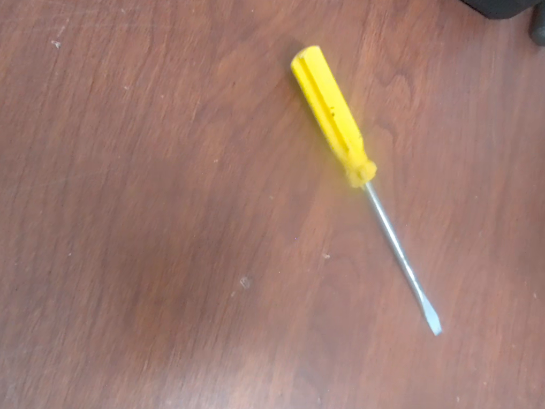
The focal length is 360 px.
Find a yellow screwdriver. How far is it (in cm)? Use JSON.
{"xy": [311, 71], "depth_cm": 17.8}
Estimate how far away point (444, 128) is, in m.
0.22
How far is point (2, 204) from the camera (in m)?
0.15
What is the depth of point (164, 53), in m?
0.17
